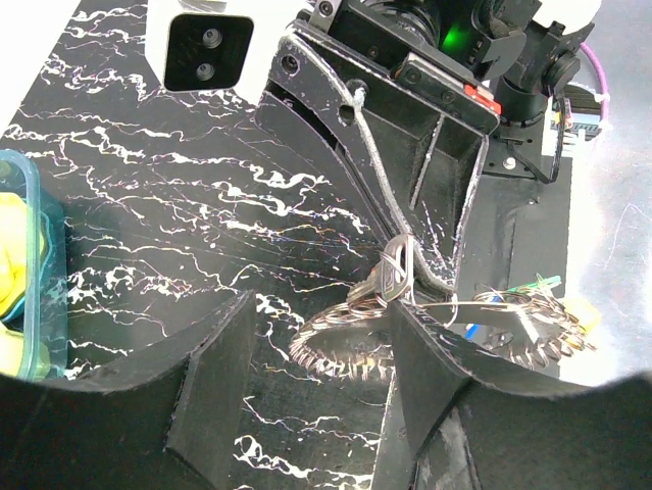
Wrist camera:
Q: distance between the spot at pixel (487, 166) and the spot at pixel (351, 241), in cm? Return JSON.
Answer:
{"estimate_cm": 18.7}
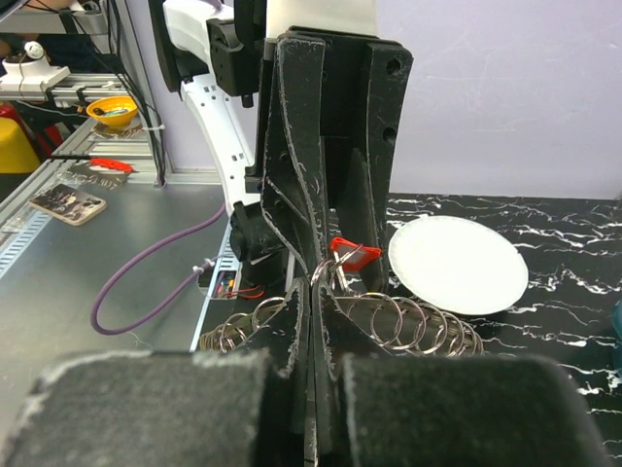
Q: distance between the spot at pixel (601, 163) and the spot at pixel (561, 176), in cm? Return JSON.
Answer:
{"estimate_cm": 7.6}
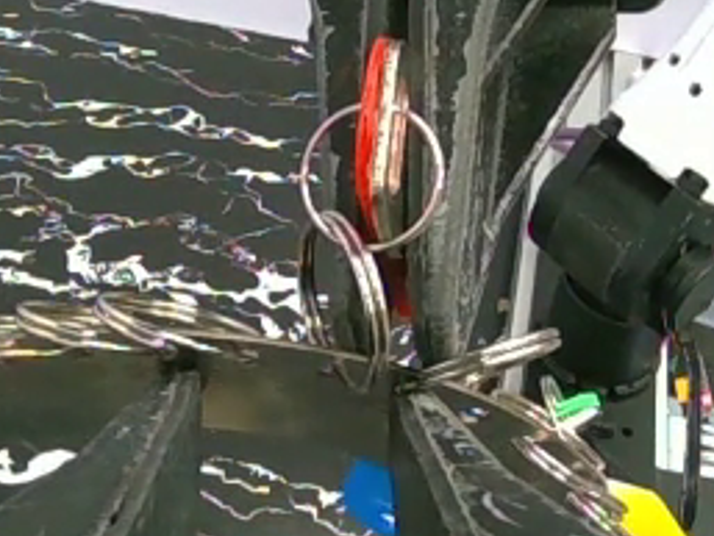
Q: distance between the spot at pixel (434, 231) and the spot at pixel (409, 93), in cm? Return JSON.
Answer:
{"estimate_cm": 1.7}
